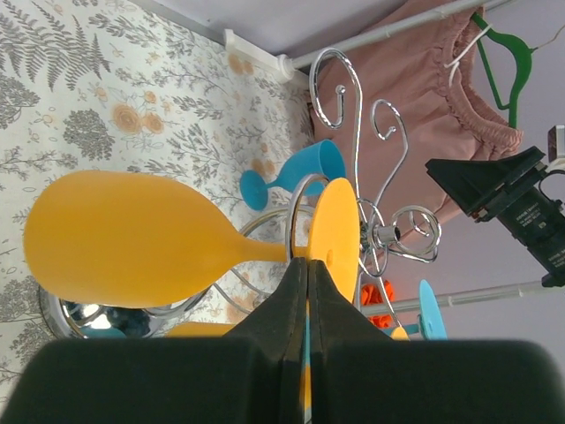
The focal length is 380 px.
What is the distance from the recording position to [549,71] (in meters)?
0.682

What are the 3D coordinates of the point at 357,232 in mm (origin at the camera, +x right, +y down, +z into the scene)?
(39, 11, 191)

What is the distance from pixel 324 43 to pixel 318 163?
40.5 centimetres

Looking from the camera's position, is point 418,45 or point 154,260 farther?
point 418,45

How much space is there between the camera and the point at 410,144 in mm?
674

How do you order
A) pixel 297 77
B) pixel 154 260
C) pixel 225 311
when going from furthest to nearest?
pixel 297 77 → pixel 225 311 → pixel 154 260

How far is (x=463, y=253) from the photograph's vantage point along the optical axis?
809mm

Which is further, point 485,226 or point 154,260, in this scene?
point 485,226

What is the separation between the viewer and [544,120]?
0.694 metres

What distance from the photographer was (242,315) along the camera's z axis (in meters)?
0.607

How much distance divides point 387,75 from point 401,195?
24.4 cm

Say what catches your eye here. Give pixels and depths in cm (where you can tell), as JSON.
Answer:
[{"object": "pink cloth", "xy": [416, 115], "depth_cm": 68.0}, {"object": "orange wine glass", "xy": [129, 238]}, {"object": "wine glass rack", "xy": [382, 235]}]

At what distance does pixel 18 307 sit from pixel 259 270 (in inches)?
13.96

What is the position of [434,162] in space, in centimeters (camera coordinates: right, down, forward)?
(18.9, -6.1, 45.4)

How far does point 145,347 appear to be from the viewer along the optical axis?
34 millimetres

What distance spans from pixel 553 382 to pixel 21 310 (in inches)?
17.45

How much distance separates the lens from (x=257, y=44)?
2.628ft

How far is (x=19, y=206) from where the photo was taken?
15.47 inches
